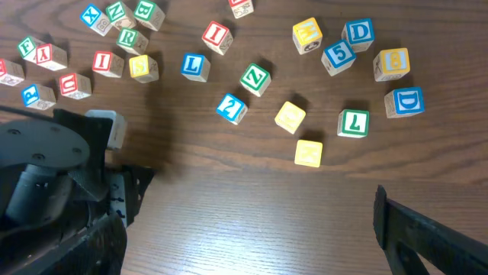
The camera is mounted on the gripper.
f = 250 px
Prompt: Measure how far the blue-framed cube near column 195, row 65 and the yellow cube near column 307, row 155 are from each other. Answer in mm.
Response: 194 mm.

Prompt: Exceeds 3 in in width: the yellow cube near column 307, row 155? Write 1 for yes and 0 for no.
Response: 0

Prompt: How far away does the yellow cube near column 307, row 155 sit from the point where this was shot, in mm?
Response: 307 mm.

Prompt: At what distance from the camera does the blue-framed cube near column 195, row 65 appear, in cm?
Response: 34.5 cm.

